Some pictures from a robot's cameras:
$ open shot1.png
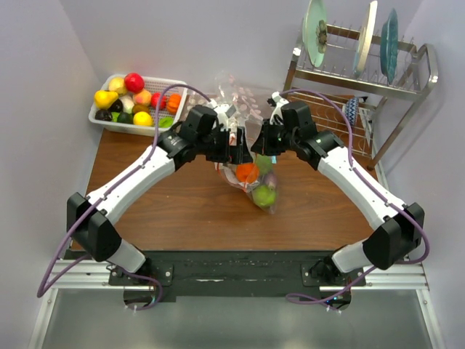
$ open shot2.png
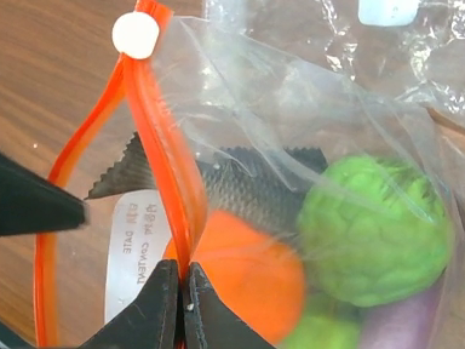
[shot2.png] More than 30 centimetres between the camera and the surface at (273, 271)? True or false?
false
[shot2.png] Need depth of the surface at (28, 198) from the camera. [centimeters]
18.6
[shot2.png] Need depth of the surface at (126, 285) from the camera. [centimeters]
24.6
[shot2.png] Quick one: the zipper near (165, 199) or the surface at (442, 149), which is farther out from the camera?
surface at (442, 149)
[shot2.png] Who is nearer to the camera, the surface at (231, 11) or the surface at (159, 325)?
surface at (159, 325)
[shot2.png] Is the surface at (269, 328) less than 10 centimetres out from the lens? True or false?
false
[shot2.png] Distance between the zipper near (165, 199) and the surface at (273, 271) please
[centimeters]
10.2
